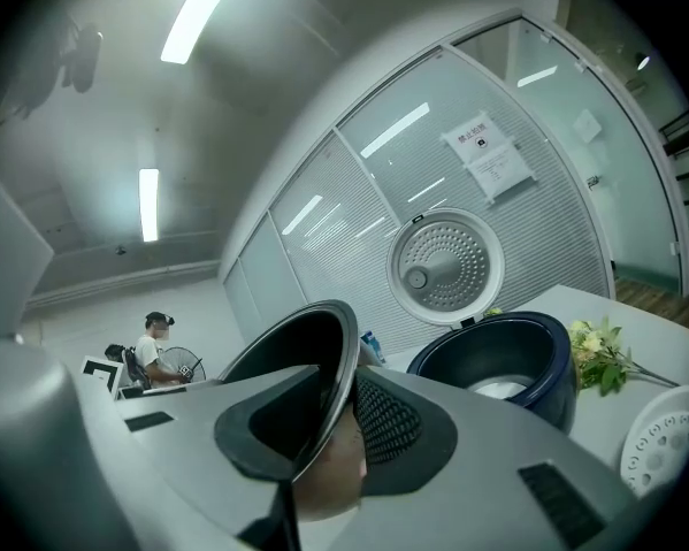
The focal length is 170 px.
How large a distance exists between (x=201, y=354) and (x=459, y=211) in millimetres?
3573

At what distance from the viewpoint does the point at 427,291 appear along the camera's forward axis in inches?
15.53

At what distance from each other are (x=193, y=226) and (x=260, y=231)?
163.3 centimetres

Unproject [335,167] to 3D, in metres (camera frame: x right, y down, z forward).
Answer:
(-0.065, -0.850, 1.242)

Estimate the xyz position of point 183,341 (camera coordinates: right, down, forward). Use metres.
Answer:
(-2.680, 1.085, 2.122)

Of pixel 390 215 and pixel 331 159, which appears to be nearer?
pixel 390 215

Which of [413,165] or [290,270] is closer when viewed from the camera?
[413,165]

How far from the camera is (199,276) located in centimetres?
269.8

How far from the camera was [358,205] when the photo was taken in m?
1.197

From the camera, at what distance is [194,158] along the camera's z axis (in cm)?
155.9

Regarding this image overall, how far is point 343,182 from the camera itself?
4.035 ft

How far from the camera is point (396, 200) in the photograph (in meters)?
1.049

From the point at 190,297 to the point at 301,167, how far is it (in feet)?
9.640

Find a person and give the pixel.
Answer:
(152, 339)

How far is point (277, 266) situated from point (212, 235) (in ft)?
5.981

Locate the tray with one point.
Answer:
(665, 437)

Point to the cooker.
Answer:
(511, 361)

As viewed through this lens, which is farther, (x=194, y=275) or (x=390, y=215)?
(x=194, y=275)

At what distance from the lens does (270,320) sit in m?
2.099

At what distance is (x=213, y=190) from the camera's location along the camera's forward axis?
2.123 metres
